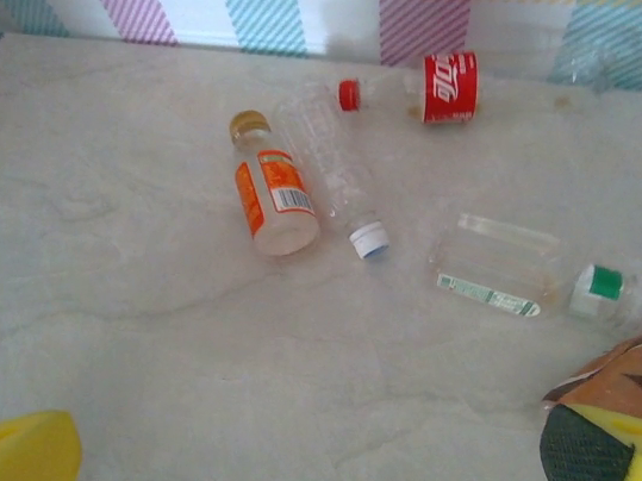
Work out which of the spot at pixel (x=291, y=424) and the spot at pixel (x=255, y=26) is closer to the camera. Answer in a sentence.
For the spot at pixel (x=291, y=424) versus the spot at pixel (x=255, y=26), closer to the camera is the spot at pixel (x=291, y=424).
Find the distance between the white cap at pixel (x=369, y=241) and the spot at pixel (x=138, y=358). Roughly is fine. Answer in a sentence.
The segment joining the white cap at pixel (x=369, y=241) and the spot at pixel (x=138, y=358) has a length of 23 cm.
Which object lies further away from the lens, the spot at pixel (x=385, y=453) or the spot at pixel (x=32, y=374)? Answer in a sentence.
Of the spot at pixel (x=385, y=453) and the spot at pixel (x=32, y=374), the camera is farther from the spot at pixel (x=32, y=374).
Which is farther out, the spot at pixel (x=114, y=173) or the spot at pixel (x=138, y=358)? Answer in a sentence.
Of the spot at pixel (x=114, y=173) and the spot at pixel (x=138, y=358), the one sitting further away is the spot at pixel (x=114, y=173).
